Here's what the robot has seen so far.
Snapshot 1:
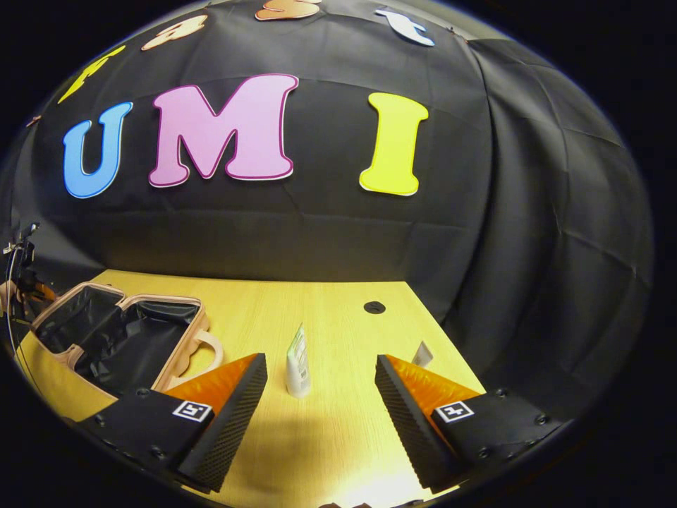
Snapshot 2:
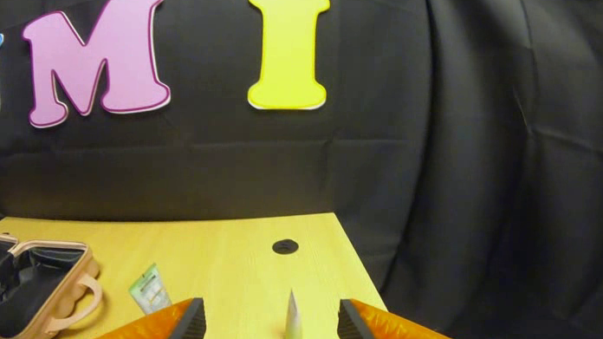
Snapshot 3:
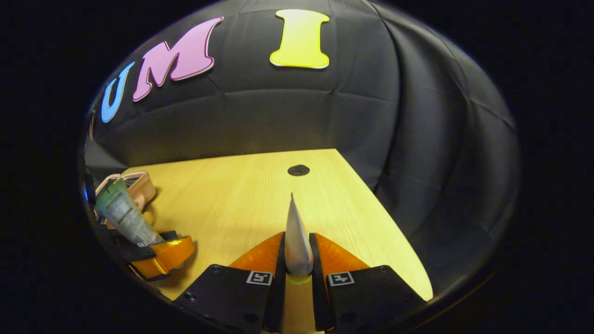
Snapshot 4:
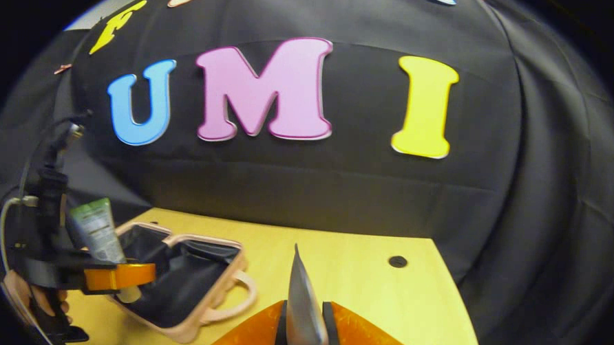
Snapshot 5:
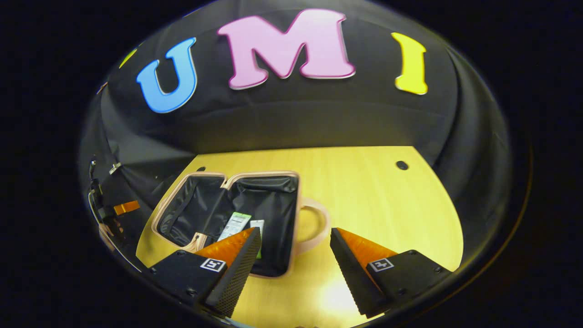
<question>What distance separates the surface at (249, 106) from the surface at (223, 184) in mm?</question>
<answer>Around 292 mm.</answer>
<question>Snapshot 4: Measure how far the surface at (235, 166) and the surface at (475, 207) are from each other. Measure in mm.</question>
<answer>Around 734 mm.</answer>
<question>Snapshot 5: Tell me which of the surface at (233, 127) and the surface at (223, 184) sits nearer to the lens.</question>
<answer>The surface at (223, 184).</answer>
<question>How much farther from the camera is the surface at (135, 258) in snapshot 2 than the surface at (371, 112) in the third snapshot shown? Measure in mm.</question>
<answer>69 mm.</answer>
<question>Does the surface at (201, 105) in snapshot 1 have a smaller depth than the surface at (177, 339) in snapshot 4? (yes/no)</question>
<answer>No.</answer>
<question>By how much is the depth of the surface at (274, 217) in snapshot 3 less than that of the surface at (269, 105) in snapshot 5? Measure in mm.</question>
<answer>196 mm.</answer>
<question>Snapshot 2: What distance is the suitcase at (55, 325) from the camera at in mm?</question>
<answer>Around 211 mm.</answer>
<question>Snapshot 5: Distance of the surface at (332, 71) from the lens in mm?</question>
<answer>Around 310 mm.</answer>
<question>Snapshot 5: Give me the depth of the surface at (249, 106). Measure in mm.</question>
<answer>Around 426 mm.</answer>
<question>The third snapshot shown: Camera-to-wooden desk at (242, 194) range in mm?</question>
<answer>Around 285 mm.</answer>
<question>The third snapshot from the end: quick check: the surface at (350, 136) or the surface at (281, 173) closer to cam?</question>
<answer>The surface at (281, 173).</answer>
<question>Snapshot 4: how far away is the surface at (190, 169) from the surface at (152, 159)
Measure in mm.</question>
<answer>Around 176 mm.</answer>
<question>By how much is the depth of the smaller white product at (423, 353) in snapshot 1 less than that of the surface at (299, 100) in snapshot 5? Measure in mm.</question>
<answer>142 mm.</answer>
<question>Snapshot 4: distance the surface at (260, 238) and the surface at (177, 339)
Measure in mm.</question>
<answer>Around 429 mm.</answer>
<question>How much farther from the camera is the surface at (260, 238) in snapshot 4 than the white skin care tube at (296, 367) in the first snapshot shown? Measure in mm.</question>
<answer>398 mm.</answer>
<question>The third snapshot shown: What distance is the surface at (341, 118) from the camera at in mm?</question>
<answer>Around 417 mm.</answer>
